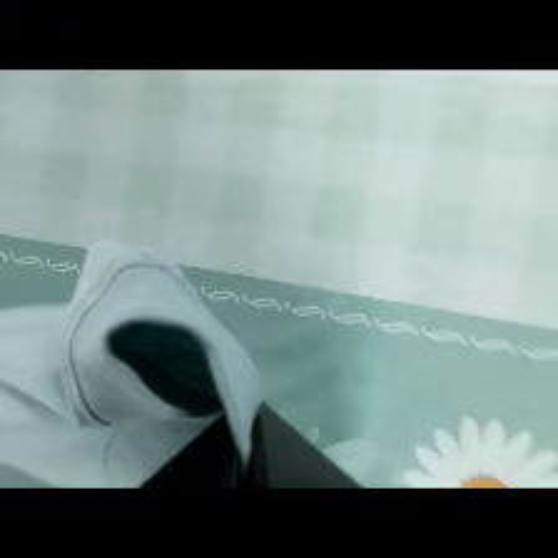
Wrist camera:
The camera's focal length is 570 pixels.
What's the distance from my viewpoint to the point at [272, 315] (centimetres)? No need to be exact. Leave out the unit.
45
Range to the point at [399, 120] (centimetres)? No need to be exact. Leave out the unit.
43
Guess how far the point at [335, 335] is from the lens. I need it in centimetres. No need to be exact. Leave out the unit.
44
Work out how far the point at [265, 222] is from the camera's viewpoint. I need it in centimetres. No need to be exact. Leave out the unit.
46
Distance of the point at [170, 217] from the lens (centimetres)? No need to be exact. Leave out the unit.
47
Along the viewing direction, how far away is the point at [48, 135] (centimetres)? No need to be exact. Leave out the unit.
49
